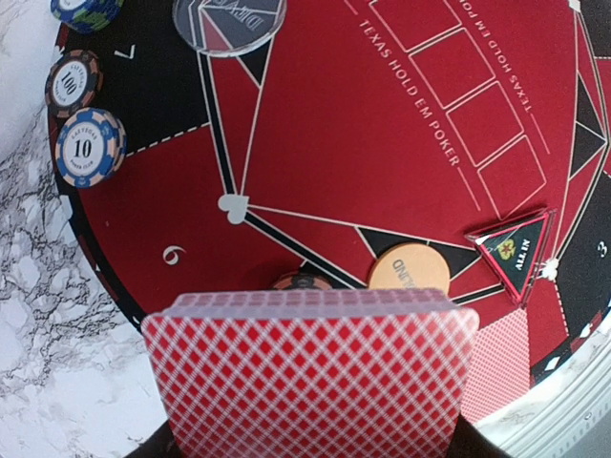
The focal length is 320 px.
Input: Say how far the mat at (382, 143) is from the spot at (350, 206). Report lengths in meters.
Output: 0.037 meters.
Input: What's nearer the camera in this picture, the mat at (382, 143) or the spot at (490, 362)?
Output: The mat at (382, 143).
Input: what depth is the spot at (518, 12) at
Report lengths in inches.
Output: 5.8 inches.
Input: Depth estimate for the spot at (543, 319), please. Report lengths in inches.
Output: 7.4 inches.
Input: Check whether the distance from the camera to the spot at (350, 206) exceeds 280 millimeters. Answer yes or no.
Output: No.
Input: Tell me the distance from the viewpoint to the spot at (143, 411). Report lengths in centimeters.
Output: 18.5 centimeters.
